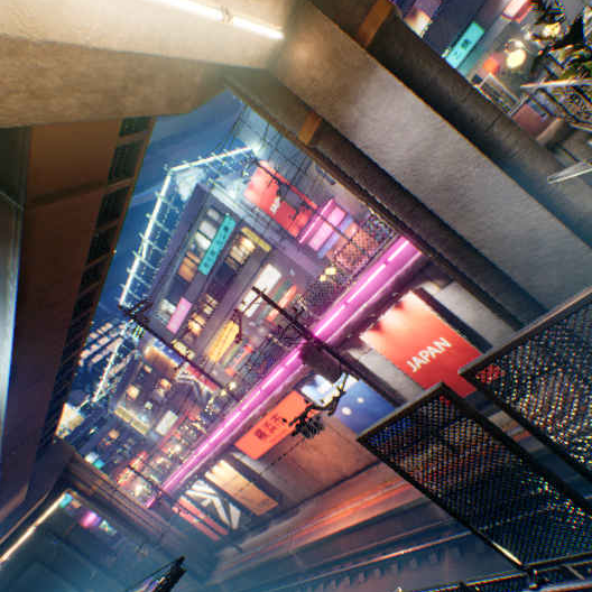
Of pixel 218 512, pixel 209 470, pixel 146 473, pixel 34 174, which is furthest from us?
pixel 146 473

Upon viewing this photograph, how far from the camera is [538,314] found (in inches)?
367

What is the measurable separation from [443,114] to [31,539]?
46.2 m

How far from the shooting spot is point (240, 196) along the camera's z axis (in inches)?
1074

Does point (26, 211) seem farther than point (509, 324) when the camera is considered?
No

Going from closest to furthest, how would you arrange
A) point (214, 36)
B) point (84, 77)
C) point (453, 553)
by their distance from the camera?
1. point (84, 77)
2. point (214, 36)
3. point (453, 553)

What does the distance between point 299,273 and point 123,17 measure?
22313mm

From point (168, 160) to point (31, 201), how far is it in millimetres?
38838

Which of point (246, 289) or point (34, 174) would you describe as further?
point (246, 289)

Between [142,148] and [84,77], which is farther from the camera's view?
[142,148]

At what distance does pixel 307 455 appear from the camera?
62.0 feet

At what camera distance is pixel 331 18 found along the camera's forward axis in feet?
26.7

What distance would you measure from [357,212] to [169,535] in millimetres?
27589

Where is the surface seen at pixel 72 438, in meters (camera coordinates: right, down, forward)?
(-35.08, 22.59, 54.95)

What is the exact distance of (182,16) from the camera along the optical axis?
5.35 metres

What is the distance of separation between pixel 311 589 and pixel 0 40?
70.9 ft

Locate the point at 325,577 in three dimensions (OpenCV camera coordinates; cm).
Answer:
(143, 1350, 1625)

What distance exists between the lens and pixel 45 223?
797 cm

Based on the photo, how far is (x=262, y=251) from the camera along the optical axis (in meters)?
26.0

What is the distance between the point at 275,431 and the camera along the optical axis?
1867 centimetres

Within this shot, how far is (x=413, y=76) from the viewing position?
8.11 metres

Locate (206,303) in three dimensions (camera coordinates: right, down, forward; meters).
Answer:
(-7.77, 0.75, 31.42)

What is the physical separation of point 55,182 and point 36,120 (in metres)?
2.59
